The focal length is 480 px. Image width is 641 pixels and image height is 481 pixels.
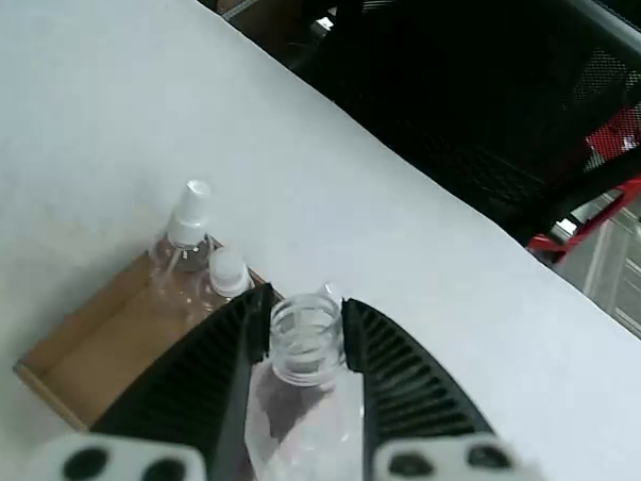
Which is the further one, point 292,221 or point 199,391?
point 292,221

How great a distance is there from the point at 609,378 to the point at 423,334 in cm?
20.8

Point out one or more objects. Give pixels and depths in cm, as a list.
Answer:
- uncapped bottle (300, 346): 13.9 cm

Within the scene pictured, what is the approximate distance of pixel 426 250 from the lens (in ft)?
1.618

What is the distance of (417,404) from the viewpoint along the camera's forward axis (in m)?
0.090

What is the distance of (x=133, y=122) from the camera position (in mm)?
464

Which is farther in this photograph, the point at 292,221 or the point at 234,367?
the point at 292,221

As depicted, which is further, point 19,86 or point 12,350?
point 19,86

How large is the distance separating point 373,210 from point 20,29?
1.295ft

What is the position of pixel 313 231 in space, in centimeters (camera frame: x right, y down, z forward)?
(-0.7, -0.9, 46.4)

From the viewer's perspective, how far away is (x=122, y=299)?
36.7 cm

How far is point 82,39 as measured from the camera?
49.5 centimetres

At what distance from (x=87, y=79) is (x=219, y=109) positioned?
12.7 cm

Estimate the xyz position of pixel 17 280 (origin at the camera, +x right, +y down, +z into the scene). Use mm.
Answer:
(-227, 30, 365)

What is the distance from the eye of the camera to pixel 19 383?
1.091 feet

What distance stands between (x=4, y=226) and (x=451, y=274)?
0.398 m

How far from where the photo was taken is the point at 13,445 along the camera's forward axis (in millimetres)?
315

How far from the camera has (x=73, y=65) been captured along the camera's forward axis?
476mm
